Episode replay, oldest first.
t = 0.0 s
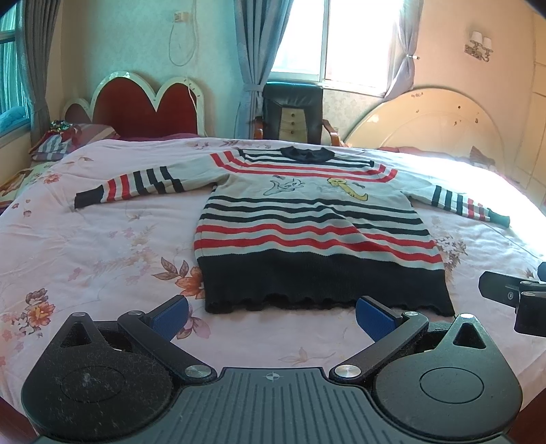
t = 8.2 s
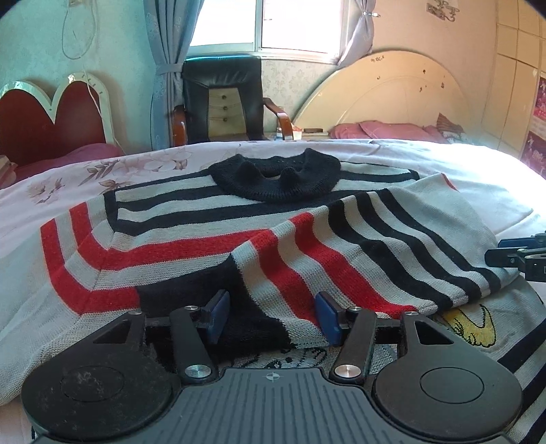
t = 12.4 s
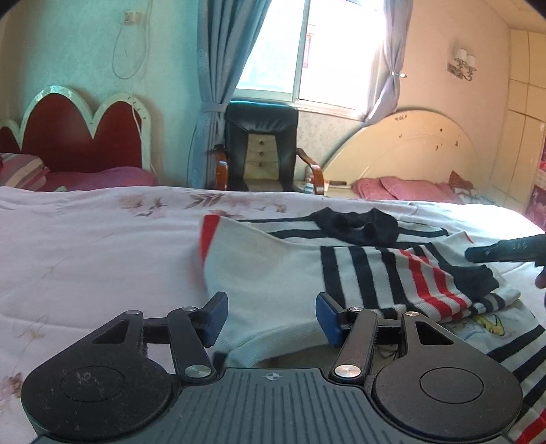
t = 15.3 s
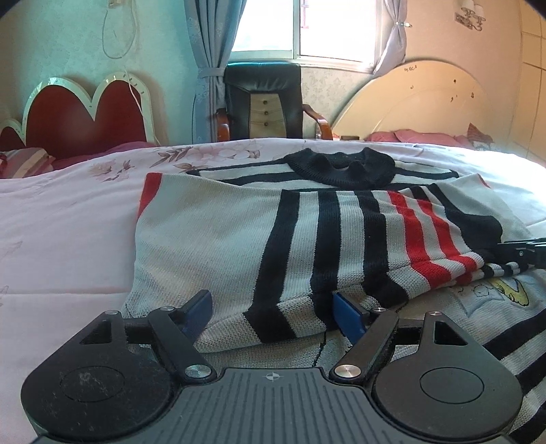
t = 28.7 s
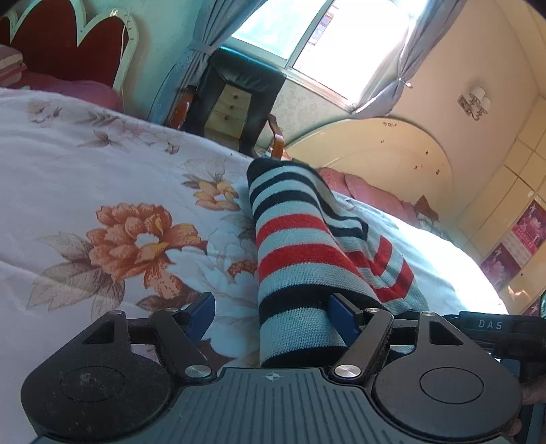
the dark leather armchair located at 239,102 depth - 1.297 m
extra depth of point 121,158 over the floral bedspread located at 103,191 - 0.044 m
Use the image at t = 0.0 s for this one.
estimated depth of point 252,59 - 1.482 m
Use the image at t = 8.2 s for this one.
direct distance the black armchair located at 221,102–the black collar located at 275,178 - 1.214 m
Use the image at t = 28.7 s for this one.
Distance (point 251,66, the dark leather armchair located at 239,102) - 0.230 m
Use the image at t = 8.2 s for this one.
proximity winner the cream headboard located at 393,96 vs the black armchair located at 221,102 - the black armchair
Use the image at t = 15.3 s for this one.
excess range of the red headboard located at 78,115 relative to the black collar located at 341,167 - 0.824 m
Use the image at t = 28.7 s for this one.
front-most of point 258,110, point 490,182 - point 258,110
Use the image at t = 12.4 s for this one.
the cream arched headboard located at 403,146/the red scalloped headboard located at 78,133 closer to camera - the red scalloped headboard
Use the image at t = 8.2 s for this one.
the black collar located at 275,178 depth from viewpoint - 0.288 m
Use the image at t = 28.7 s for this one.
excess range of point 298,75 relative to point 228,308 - 1.194 m
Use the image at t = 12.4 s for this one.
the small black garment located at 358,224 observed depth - 0.390 m
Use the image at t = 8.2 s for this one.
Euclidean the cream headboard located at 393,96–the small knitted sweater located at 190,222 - 1.918 m
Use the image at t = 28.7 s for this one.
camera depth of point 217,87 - 1.212 m
